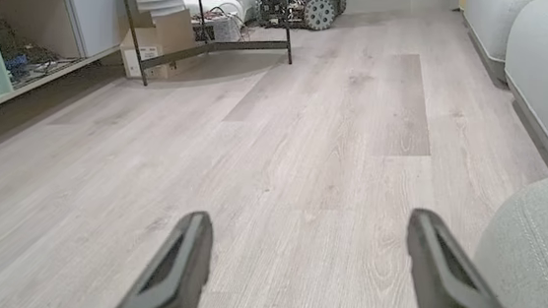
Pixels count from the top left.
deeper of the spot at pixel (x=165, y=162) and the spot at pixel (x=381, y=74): spot at pixel (x=381, y=74)
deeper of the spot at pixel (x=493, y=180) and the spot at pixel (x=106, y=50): spot at pixel (x=106, y=50)
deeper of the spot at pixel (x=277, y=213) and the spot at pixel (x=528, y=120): spot at pixel (x=528, y=120)
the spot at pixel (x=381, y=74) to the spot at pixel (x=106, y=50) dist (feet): 4
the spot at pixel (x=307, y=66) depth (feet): 8
